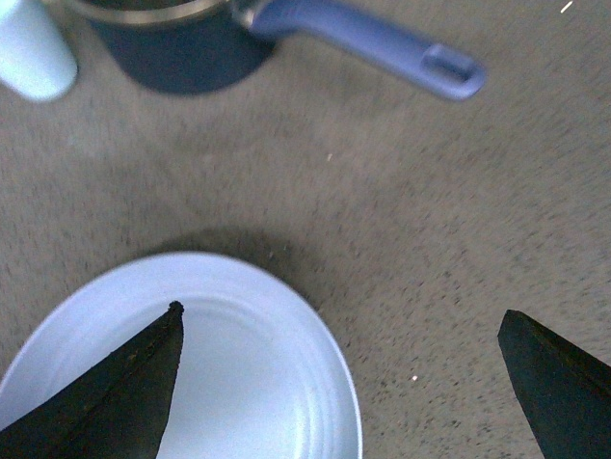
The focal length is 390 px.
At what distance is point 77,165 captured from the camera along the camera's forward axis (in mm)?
317

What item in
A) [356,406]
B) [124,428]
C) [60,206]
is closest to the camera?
[124,428]

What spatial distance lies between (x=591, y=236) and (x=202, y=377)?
0.973 feet

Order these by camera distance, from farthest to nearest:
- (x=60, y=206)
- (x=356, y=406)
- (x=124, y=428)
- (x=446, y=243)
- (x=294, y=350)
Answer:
(x=60, y=206) > (x=446, y=243) > (x=294, y=350) > (x=356, y=406) > (x=124, y=428)

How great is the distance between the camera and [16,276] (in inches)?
11.23

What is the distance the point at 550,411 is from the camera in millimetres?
83

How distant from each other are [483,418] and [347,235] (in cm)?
15.1

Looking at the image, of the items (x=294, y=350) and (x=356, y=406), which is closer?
(x=356, y=406)

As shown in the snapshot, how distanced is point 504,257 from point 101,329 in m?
0.288

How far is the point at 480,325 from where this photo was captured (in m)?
0.263

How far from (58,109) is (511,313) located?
384 mm

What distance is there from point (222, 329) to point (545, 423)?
20.9 centimetres

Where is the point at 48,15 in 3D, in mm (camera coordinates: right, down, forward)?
(-201, -167, 300)

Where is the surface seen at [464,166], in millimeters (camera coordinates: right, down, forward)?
(126, -50, 305)

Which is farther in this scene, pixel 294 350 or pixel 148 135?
pixel 148 135

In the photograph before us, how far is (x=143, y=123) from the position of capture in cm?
32.9

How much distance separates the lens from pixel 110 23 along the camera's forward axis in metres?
0.258

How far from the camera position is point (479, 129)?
0.316 metres

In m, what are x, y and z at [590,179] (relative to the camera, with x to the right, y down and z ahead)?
(0.223, -0.039, 0.297)

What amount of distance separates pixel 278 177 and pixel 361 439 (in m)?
0.192

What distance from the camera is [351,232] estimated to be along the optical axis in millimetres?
289

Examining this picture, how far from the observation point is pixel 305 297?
0.899ft

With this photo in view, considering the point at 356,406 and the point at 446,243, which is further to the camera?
the point at 446,243
